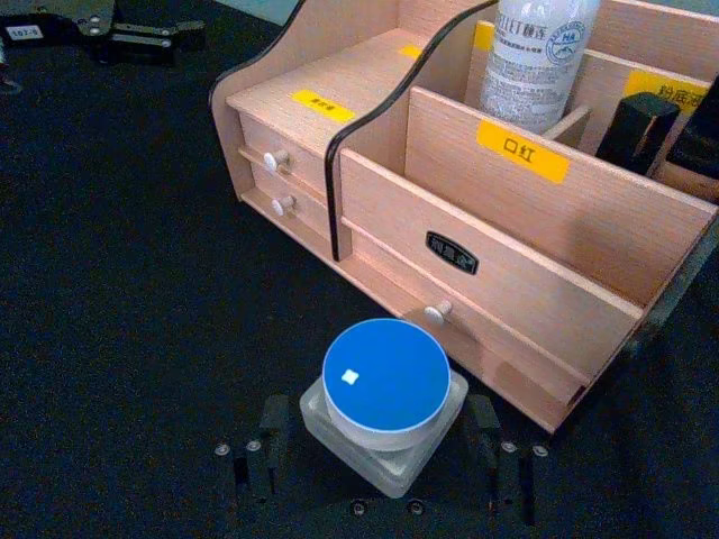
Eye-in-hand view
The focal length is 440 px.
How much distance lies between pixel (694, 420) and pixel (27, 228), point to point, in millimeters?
around 446 millimeters
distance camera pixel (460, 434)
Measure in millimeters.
around 222 millimeters
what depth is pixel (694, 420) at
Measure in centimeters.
around 22.1 centimeters
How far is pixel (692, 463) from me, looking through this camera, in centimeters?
around 20.8 centimeters
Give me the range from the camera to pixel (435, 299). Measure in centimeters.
around 25.4 centimeters
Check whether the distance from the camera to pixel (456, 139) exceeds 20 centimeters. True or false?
true
